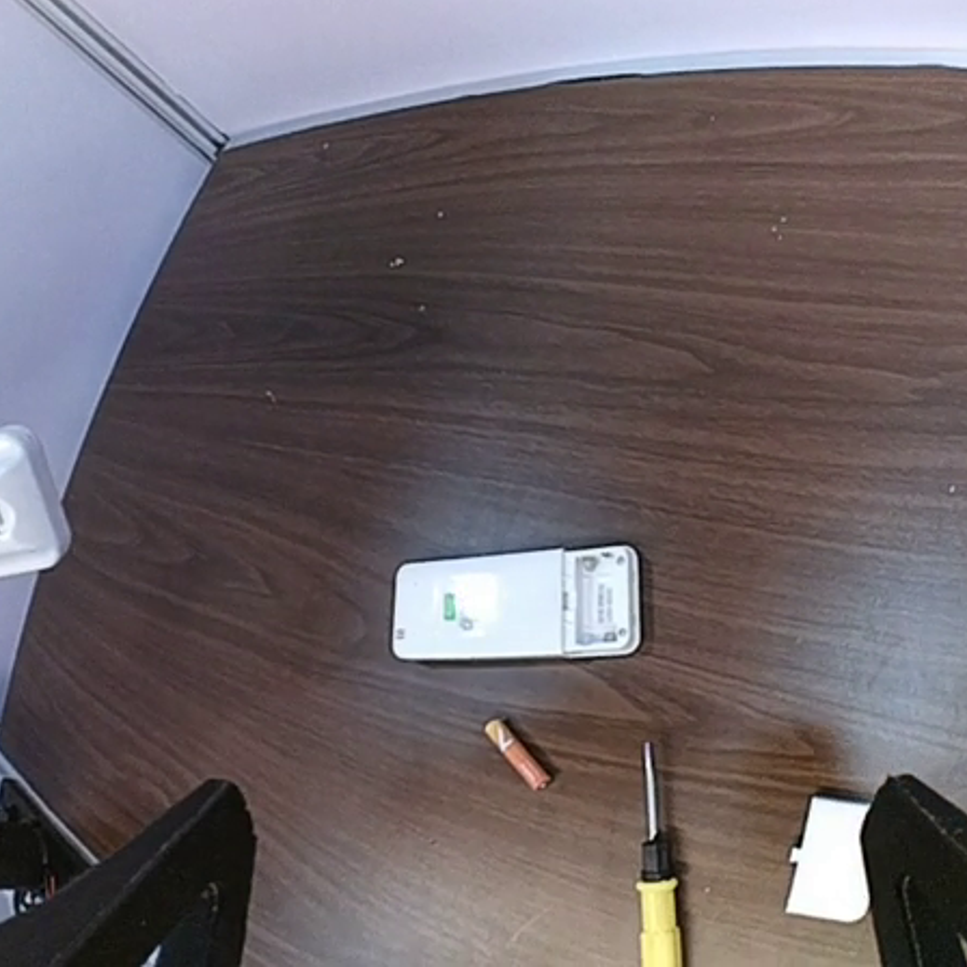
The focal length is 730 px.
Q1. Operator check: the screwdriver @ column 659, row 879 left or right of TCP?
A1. Right

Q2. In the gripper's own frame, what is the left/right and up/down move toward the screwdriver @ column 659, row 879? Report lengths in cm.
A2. 4.9 cm right; 21.0 cm down

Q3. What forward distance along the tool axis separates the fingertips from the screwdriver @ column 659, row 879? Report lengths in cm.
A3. Around 12.4 cm

